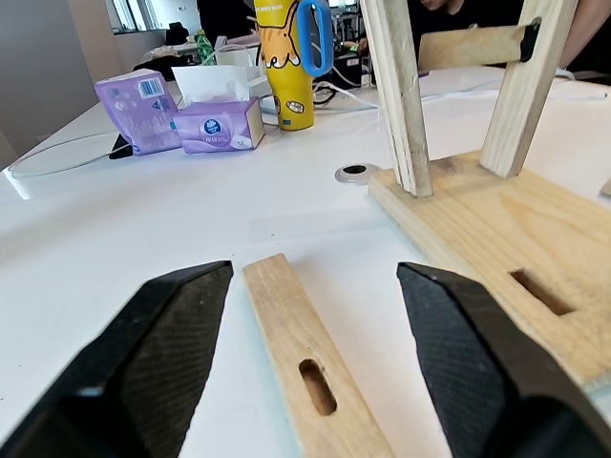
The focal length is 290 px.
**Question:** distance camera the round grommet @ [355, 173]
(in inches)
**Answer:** ~13.8 inches.

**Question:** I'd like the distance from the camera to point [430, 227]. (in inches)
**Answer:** ~8.5 inches.

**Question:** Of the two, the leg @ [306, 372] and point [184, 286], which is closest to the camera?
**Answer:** Point [184, 286].

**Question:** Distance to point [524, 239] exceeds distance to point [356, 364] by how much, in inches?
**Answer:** ~1.4 inches.

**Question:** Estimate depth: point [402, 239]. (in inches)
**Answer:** ~9.6 inches.

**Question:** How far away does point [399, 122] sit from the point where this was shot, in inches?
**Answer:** ~8.7 inches.

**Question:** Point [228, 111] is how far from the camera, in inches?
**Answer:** ~17.3 inches.

